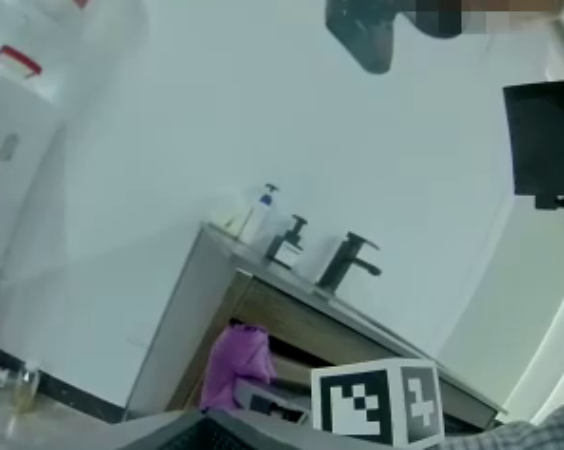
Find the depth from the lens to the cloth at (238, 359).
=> The distance between the lens and the cloth at (238, 359) is 29.2 centimetres.
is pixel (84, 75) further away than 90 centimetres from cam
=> Nope
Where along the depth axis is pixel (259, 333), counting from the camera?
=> Looking through the camera, pixel (259, 333) is about 30.5 centimetres away.
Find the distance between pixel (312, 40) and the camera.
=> From where the picture was taken, pixel (312, 40) is about 81.9 centimetres away.
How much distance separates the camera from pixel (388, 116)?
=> Pixel (388, 116) sits 91.8 centimetres from the camera.
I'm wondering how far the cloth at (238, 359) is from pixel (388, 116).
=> Between pixel (388, 116) and the cloth at (238, 359), the distance is 88.2 centimetres.
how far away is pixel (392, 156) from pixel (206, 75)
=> The Euclidean distance from pixel (206, 75) to pixel (392, 156) measures 60.6 centimetres.
